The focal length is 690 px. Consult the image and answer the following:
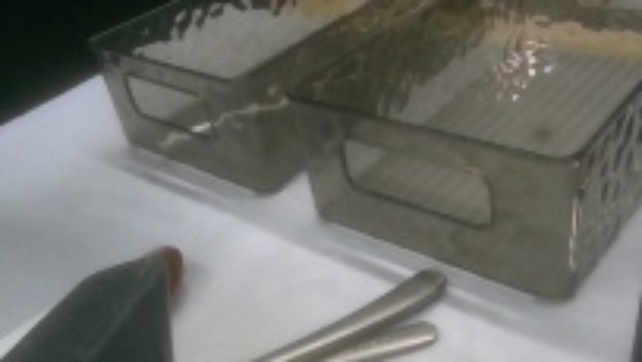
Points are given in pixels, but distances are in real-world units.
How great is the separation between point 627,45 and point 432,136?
25.7cm

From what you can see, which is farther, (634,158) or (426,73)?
(426,73)

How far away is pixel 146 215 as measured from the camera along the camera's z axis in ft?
1.382

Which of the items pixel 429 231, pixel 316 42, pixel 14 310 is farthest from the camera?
pixel 316 42

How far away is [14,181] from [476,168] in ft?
1.128

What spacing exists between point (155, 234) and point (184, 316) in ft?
0.258

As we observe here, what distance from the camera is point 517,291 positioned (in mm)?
308

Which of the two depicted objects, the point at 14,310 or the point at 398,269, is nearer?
the point at 398,269

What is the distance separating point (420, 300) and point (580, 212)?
8.0 centimetres

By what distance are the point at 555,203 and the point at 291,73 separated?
7.25 inches

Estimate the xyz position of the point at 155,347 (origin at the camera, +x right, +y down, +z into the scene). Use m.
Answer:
(-0.022, 0.022, 0.090)

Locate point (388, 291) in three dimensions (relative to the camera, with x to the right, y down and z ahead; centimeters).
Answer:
(3.1, 5.1, 31.5)

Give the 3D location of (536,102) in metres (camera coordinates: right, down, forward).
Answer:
(0.139, -0.050, 0.446)

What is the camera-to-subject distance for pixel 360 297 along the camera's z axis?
1.069ft

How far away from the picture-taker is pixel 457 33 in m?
0.452

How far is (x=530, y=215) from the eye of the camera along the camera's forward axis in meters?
0.279

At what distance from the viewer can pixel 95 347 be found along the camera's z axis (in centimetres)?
7.3

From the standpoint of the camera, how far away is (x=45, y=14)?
2.435ft

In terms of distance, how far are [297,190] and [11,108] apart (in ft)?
1.492

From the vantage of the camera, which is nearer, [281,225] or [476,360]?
[476,360]

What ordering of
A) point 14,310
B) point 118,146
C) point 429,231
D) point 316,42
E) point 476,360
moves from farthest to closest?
point 118,146 → point 316,42 → point 14,310 → point 429,231 → point 476,360

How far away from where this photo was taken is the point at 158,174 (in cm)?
46.0

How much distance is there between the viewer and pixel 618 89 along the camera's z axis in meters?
0.442
